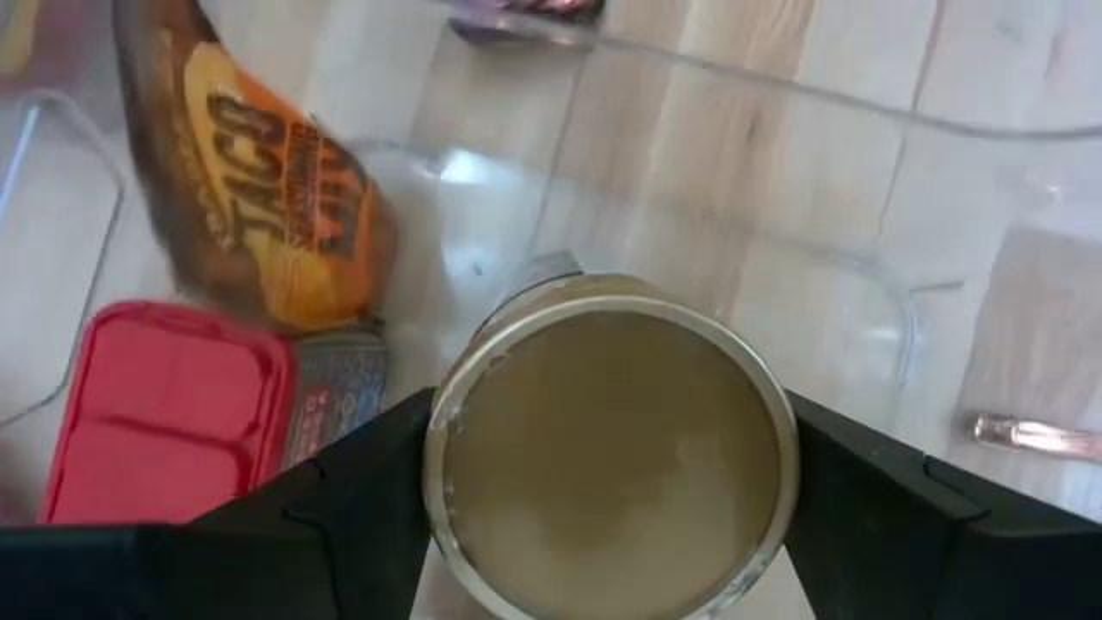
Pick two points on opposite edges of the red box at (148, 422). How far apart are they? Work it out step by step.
True size ~ 4.5 cm
Edges: (67, 403), (282, 454)
Size in pixels = sqrt((282 - 67)**2 + (454 - 403)**2) = 221 px
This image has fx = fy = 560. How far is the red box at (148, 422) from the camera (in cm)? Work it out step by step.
Distance from the camera = focal length * true size / size in pixels = 560 * 4.5 / 221 = 11.4 cm
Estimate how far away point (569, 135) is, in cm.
20.8
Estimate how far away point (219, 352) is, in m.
0.12
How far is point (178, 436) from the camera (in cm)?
11.9
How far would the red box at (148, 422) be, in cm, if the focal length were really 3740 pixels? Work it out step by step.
Distance from the camera = focal length * true size / size in pixels = 3740 * 4.5 / 221 = 76.2 cm
